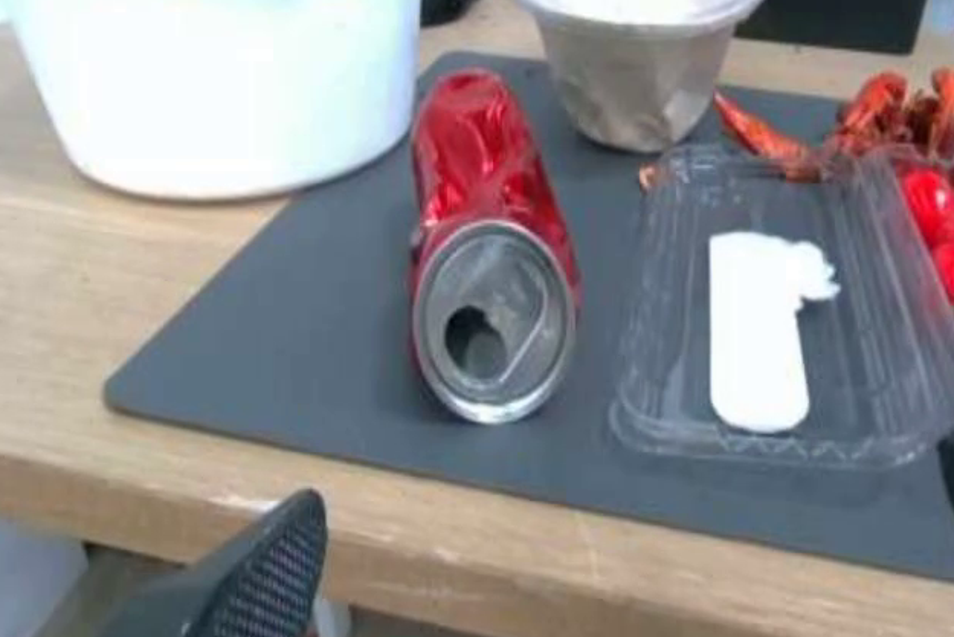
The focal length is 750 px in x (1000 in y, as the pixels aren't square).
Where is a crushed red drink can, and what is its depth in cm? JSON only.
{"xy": [492, 260], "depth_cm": 23.8}
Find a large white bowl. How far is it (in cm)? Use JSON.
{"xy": [217, 23], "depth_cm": 32.3}
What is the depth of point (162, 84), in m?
0.336
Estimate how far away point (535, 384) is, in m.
0.255
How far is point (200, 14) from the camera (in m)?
0.320
